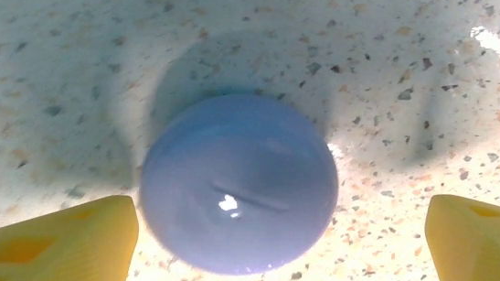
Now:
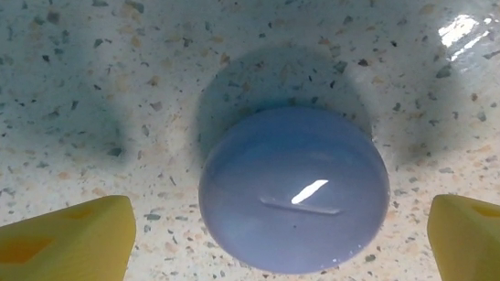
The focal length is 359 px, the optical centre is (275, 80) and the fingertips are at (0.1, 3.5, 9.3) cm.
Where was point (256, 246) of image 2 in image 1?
[192, 235]
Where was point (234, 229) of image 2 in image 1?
[172, 214]
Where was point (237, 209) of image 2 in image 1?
[182, 189]
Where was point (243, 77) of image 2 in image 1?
[216, 57]
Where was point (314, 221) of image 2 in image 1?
[259, 214]
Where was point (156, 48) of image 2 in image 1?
[134, 6]
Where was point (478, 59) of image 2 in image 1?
[437, 88]
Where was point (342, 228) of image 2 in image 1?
[285, 227]
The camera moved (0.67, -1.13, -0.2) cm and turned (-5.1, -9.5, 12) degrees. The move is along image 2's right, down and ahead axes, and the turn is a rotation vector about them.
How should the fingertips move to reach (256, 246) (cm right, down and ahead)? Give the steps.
Match in image 1: (192, 235)
Lens distortion: small
With the camera's turn undone = (192, 235) rotated by (5.1, 9.5, -12) degrees = (283, 203)
Disparity in y = 203 - 246 = -43 px
Pixels from centre = 203 - 80 = 123 px
Depth = (focal length * move down - pixels from centre * move ahead) / disparity = (359 * (-1.13) - 123 * (-0.2)) / (-43) = (-405.67 - (-24.6)) / (-43) = -381.07 / (-43) = 8.9 cm
Right of the camera = (x - centre x) * depth / focal length = (256 - 275) * 8.9 / 359 = -0.5 cm
Down from the camera = (y - centre y) * depth / focal length = (246 - 80) * 8.9 / 359 = 4.1 cm
Offset = (right, down, depth) - fingertips = (-0.5, 4.1, 8.9) - (0.1, 3.5, 9.3) = (-0.6, 0.6, -0.4) cm
Between the fingers? yes
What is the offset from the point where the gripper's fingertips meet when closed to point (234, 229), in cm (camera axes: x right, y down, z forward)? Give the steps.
Match in image 1: (172, 214)
Lens distortion: small
With the camera's turn undone = (172, 214) rotated by (5.1, 9.5, -12) degrees = (261, 187)
Disparity in y = 187 - 229 = -42 px
Pixels from centre = 187 - 80 = 107 px
Depth = (focal length * move down - pixels from centre * move ahead) / disparity = (359 * (-1.13) - 107 * (-0.2)) / (-42) = (-405.67 - (-21.4)) / (-42) = -384.27 / (-42) = 9.1 cm
Right of the camera = (x - centre x) * depth / focal length = (234 - 275) * 9.1 / 359 = -1.0 cm
Down from the camera = (y - centre y) * depth / focal length = (229 - 80) * 9.1 / 359 = 3.8 cm
Offset = (right, down, depth) - fingertips = (-1.0, 3.8, 9.1) - (0.1, 3.5, 9.3) = (-1.1, 0.3, -0.2) cm
Between the fingers? yes
